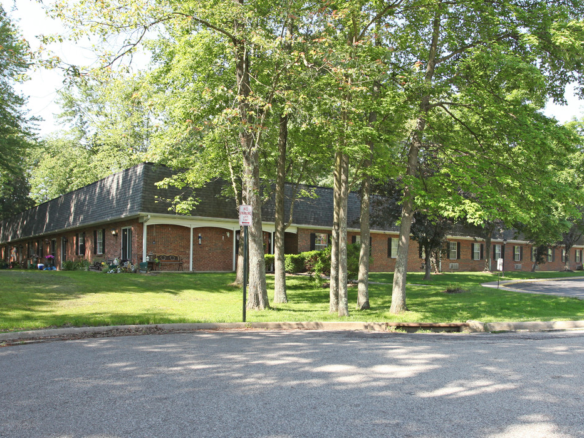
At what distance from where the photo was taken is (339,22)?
13584 millimetres

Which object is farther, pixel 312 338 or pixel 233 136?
pixel 233 136

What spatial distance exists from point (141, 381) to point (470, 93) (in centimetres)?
1116

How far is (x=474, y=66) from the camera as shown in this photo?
13335mm

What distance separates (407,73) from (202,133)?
5.69m

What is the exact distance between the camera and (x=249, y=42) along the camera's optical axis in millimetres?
12881

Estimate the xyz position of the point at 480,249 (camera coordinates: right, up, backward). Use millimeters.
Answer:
(15834, -2576, -41703)

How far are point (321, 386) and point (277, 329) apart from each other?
18.2 feet

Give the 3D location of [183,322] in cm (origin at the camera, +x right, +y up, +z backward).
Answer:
(-224, -214, -1059)

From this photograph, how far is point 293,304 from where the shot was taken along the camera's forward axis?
15.6m

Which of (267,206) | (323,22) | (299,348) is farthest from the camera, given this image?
(267,206)

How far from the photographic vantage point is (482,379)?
550 centimetres

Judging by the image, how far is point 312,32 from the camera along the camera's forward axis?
46.8 feet

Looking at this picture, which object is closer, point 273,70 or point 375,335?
point 375,335

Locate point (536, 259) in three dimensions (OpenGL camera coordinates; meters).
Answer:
(21.16, -3.47, -42.78)

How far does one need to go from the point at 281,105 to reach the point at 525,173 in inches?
277

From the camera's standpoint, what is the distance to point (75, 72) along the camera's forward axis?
11.0 m

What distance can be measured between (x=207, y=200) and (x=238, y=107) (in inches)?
540

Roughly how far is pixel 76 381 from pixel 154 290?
12.2 m

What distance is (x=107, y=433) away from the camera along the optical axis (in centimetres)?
398

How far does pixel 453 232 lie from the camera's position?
36.6 metres

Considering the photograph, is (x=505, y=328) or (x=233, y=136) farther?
(x=233, y=136)

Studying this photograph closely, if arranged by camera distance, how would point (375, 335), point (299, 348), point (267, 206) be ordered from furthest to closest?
point (267, 206) > point (375, 335) > point (299, 348)
